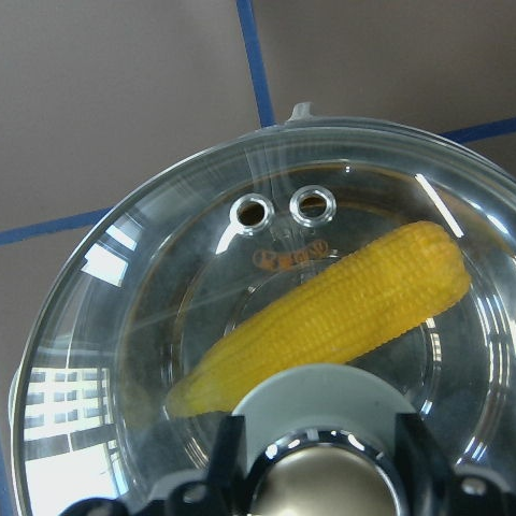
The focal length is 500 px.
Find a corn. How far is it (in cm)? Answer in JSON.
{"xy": [406, 276], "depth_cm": 25.2}
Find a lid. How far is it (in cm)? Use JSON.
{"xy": [132, 303], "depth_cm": 23.5}
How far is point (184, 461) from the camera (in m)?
0.260
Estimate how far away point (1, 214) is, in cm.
36.6
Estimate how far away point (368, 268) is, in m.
0.258
